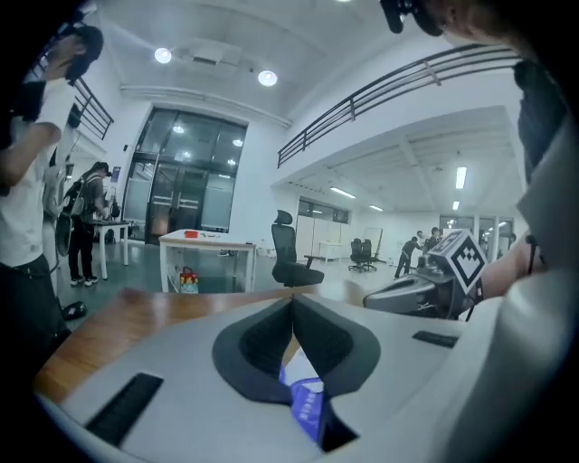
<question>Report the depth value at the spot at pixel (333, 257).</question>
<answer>Depth: 5.758m.</answer>
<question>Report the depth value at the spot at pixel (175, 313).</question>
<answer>Depth: 0.270m.</answer>
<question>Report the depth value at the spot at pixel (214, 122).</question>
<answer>Depth: 3.511m.</answer>
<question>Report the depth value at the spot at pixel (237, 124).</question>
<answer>Depth: 3.890m.</answer>
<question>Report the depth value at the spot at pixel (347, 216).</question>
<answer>Depth: 6.803m.</answer>
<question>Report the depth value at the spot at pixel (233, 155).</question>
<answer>Depth: 3.997m.</answer>
